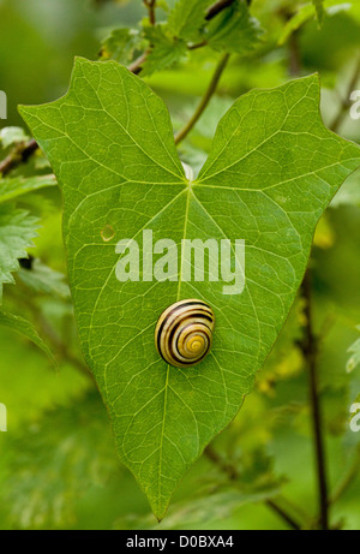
Q1. How wide is the snail shell at (185, 333) where the fingers would close on it (cm)? Number only.
A1. 1.9

Q2. Quick one: depth of the snail shell at (185, 333) (cm)? Number only.
A2. 25.8

